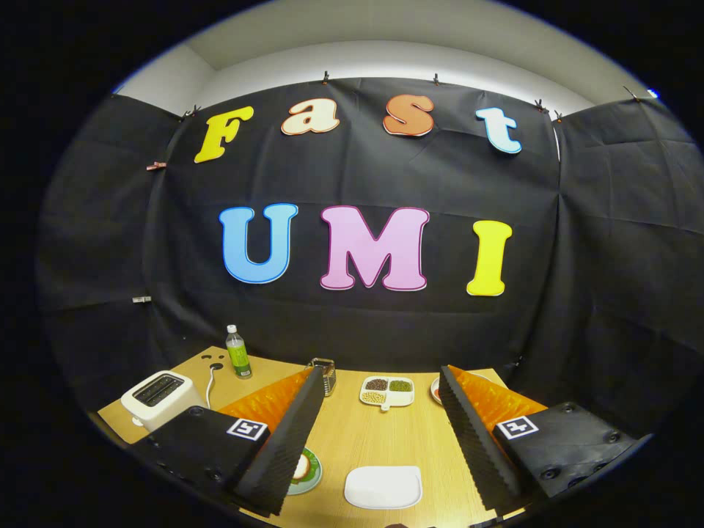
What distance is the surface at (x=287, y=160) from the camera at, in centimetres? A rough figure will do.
About 82 cm.
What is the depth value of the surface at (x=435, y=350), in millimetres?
About 798 mm.
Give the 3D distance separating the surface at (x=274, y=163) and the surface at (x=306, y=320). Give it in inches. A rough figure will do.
About 27 in.
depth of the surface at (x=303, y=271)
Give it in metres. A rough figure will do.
About 0.84 m.
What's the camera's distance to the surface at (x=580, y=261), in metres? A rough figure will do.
About 0.60 m.
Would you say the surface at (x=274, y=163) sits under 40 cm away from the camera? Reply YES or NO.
NO.
